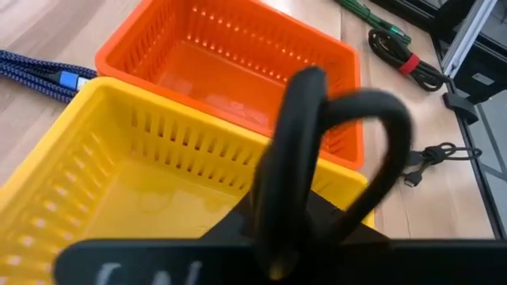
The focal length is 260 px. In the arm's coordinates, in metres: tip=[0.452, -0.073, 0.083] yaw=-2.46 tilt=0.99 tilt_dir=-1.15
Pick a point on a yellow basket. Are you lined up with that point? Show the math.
Yellow basket: at (136, 170)
Going straight down, the gripper lands at: (225, 237)
Gap right in the image ≈ -0.064 m
Gap up in the image ≈ 0.029 m
Image right, in the arm's axes = (cos(yaw), sin(yaw)) = (cos(-2.46), sin(-2.46)) = (-0.777, -0.630)
Image up, in the arm's axes = (-sin(yaw), cos(yaw)) = (0.630, -0.777)
Move = gap right × image right + gap up × image up = -0.064 × (-0.777, -0.630) + 0.029 × (0.630, -0.777) = (0.068, 0.018) m
Goal = tip + move = (0.452, -0.073) + (0.068, 0.018) = (0.520, -0.055) m
Distance to move = √(0.068² + 0.018²) = 0.070 m
Lined up (within 0.02 m)? 0.070 ≥ 0.02, so no
